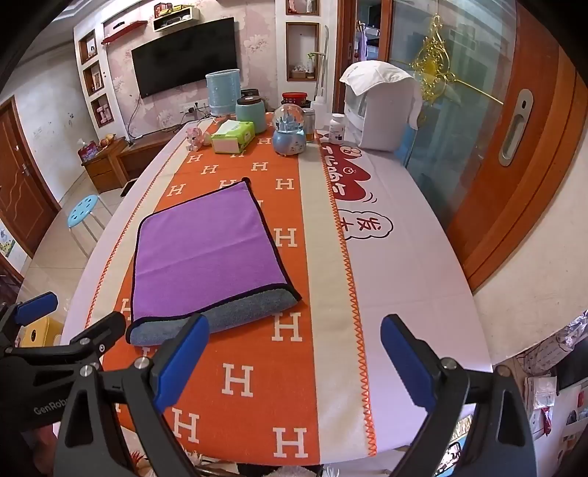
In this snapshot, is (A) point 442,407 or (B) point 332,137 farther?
(B) point 332,137

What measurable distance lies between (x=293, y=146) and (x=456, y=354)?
0.631 meters

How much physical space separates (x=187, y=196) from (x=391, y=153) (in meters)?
0.652

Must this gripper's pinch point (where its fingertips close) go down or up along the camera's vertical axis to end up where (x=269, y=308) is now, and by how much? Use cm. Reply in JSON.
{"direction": "down", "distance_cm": 4.4}

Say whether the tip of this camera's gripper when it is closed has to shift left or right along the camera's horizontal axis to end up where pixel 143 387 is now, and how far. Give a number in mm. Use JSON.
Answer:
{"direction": "left", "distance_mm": 55}

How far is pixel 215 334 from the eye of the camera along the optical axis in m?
0.308

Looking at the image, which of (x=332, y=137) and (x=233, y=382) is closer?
(x=233, y=382)

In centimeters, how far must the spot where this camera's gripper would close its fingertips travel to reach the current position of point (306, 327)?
20.4

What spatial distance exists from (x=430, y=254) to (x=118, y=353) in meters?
0.622

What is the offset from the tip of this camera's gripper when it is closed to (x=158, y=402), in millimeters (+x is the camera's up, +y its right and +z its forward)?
(-16, -49, -74)

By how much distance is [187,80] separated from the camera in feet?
4.947

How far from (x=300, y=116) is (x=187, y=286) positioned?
1.662 feet

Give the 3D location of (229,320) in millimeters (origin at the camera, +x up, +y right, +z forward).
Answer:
(-99, -95, 304)

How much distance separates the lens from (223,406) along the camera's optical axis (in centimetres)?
24.3

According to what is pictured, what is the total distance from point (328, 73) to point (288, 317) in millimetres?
2065

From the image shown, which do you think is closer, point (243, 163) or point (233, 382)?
point (233, 382)

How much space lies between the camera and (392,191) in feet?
1.732

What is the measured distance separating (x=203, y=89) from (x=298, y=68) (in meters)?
0.951

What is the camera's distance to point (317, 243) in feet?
1.367

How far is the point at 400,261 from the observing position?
0.393 m

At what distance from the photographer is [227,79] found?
62.3 cm

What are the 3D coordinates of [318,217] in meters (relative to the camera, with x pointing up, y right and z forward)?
(0.072, 0.048, 0.458)

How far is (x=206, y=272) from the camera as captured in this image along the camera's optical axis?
1.223 ft

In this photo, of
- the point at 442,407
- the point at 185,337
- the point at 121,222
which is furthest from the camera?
the point at 121,222

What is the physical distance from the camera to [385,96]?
0.487 metres

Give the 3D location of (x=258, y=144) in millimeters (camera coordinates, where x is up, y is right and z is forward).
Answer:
(359, -122, 678)

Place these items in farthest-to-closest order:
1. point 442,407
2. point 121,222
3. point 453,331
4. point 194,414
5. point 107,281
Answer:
1. point 121,222
2. point 107,281
3. point 453,331
4. point 194,414
5. point 442,407
